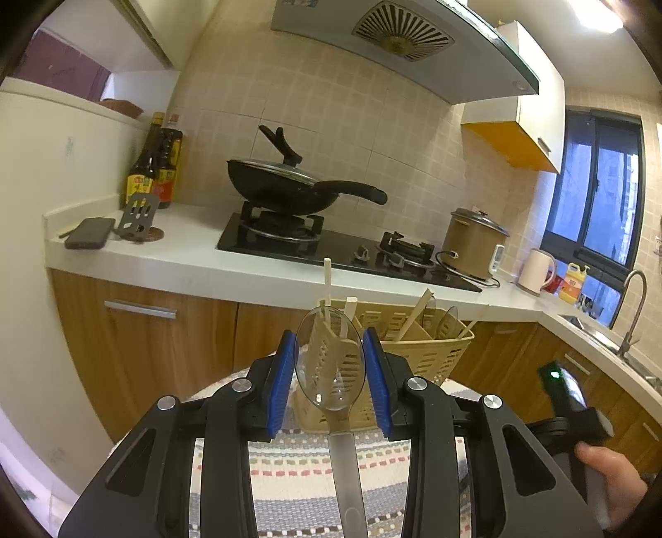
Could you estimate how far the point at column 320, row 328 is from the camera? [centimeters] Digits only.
13.1
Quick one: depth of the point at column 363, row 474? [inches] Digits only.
8.3
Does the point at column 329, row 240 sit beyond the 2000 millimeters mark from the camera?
no
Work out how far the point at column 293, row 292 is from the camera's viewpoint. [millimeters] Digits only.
394
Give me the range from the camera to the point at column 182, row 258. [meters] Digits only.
0.338
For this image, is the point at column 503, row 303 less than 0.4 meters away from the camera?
no
